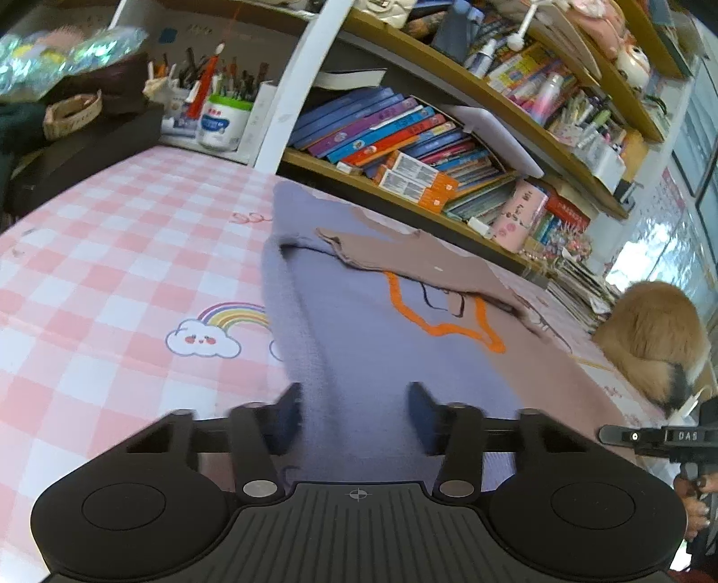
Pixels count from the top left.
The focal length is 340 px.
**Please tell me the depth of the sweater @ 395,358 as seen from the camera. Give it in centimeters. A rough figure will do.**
21 centimeters from the camera.

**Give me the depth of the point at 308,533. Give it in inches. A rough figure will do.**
The depth is 2 inches.

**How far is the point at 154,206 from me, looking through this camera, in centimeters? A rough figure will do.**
The depth is 27 centimeters.

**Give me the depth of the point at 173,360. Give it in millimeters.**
The point at 173,360 sits about 151 millimeters away.

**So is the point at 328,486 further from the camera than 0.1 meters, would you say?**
nope

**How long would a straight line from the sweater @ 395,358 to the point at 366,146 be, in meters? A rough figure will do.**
Approximately 0.53 meters.

